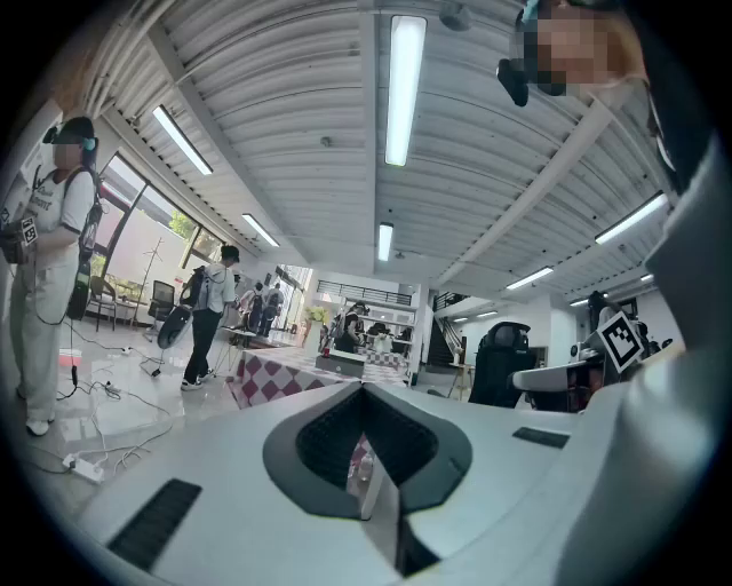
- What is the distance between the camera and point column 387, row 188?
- 86.2 in
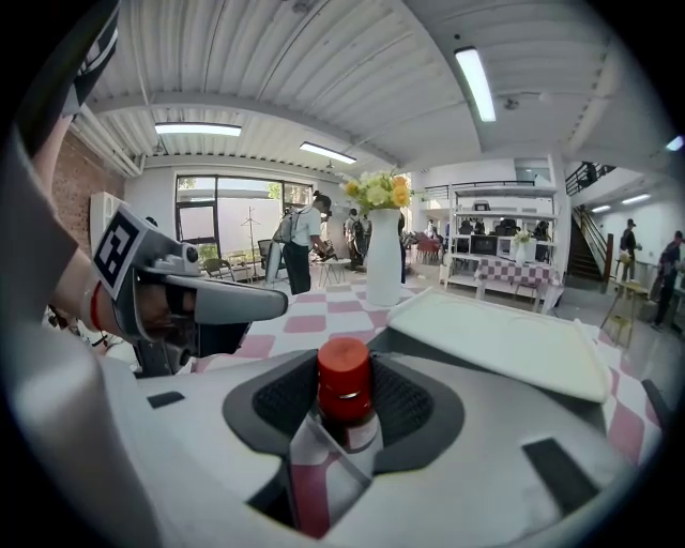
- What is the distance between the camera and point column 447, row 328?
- 6.3 in
